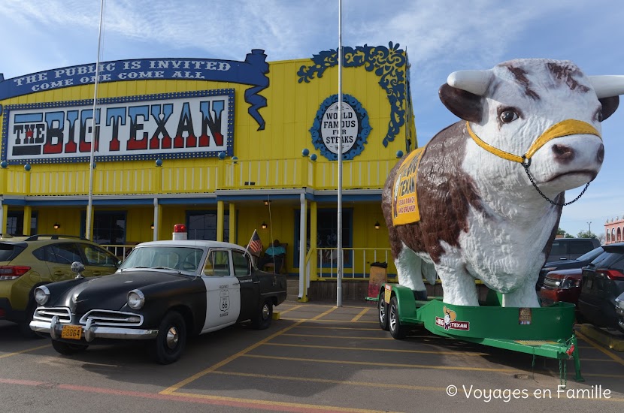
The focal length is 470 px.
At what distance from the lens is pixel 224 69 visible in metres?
16.3

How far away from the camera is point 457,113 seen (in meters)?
5.08

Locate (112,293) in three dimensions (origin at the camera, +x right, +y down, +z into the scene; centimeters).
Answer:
(-229, 101, 541)

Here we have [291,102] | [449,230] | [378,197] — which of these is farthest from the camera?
[291,102]

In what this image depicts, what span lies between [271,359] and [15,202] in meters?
12.6

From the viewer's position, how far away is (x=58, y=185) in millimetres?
15750

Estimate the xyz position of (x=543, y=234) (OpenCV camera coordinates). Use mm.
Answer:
(2629, 320, 5340)

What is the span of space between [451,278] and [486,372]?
3.74 ft

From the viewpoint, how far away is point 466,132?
5.46 meters

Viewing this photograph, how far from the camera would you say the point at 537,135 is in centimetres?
446

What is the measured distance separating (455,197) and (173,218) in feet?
42.5

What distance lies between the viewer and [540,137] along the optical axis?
14.5 ft

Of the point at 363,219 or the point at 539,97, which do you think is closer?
the point at 539,97

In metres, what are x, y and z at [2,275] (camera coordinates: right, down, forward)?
(-4.52, 1.02, 6.89)

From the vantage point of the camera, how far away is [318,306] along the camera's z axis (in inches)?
457

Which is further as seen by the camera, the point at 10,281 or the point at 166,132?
the point at 166,132

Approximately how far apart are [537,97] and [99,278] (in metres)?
5.59

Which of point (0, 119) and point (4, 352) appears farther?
point (0, 119)

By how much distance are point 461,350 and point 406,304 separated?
99cm

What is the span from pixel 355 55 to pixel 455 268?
36.7 feet

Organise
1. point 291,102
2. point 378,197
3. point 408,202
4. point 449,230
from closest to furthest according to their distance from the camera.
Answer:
point 449,230
point 408,202
point 378,197
point 291,102

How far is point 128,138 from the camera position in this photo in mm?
16781

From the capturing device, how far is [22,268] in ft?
23.1
